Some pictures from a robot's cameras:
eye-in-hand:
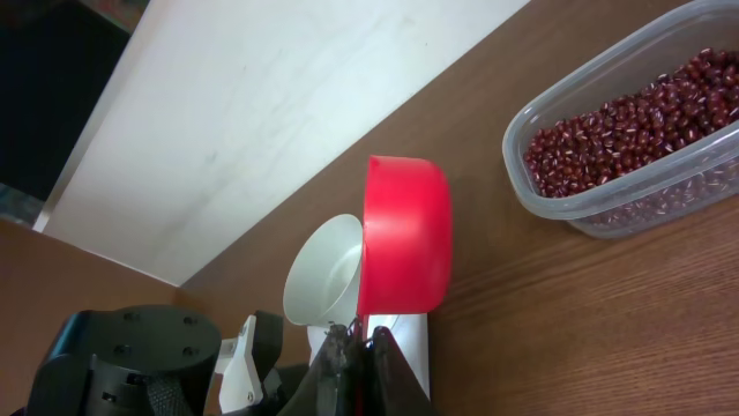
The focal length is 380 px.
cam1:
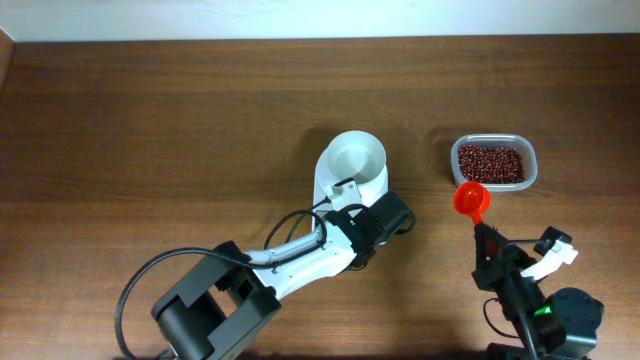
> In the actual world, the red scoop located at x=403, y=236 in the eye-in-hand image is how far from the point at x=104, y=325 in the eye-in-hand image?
The direct distance between the red scoop located at x=403, y=236 in the eye-in-hand image and the point at x=104, y=325 in the eye-in-hand image works out to 157 millimetres.
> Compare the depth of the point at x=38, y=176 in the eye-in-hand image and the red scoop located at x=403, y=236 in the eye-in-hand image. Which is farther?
When the point at x=38, y=176 in the eye-in-hand image and the red scoop located at x=403, y=236 in the eye-in-hand image are compared by camera distance, the farther is the point at x=38, y=176 in the eye-in-hand image.
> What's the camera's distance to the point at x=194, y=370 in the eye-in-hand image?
The photo places the point at x=194, y=370 in the eye-in-hand image at a depth of 165 millimetres.
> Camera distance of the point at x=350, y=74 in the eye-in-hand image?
The depth of the point at x=350, y=74 in the eye-in-hand image is 617 millimetres.
